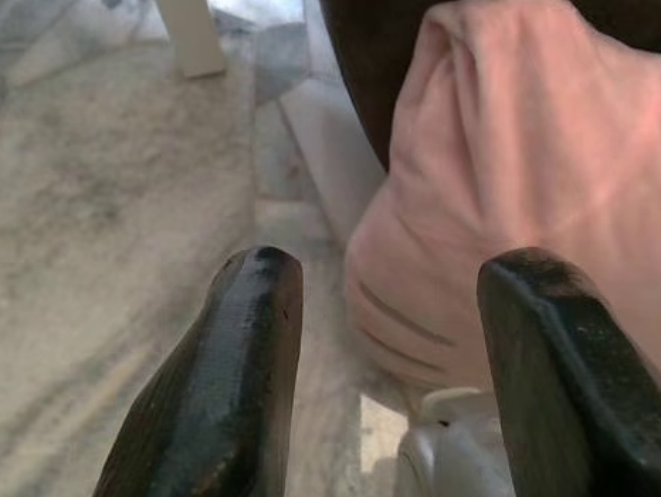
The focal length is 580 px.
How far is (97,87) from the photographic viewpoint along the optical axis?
68.3 cm

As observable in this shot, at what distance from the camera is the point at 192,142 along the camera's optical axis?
641 millimetres

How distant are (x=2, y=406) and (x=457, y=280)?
0.446 m

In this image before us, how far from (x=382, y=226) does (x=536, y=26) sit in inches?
5.47

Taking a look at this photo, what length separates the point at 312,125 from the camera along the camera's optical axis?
25.58 inches

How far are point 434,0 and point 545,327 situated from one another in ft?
0.890

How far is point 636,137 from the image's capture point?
9.76 inches

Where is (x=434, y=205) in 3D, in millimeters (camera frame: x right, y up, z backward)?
(53, 22, -287)

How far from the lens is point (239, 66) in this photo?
27.21 inches

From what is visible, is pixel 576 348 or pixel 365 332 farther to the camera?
pixel 365 332

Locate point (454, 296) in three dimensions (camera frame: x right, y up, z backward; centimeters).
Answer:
(6.8, -2.6, -31.2)

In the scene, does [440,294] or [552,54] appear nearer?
[552,54]

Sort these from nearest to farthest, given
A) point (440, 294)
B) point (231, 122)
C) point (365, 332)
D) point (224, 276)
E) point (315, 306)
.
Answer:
point (224, 276), point (440, 294), point (365, 332), point (315, 306), point (231, 122)

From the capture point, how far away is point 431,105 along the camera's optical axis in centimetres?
27.4

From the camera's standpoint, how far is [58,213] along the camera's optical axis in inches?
24.02

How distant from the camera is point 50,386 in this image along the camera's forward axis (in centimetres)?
53.5

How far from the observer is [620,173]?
0.249m

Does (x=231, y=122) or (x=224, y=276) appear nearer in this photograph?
(x=224, y=276)

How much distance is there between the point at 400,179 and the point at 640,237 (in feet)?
0.399

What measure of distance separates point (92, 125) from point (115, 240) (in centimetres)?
15.4

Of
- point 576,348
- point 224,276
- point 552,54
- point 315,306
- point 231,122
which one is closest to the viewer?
point 576,348

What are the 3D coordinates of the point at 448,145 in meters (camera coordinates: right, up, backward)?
(0.056, 0.049, -0.269)

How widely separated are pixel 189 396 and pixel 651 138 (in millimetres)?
253
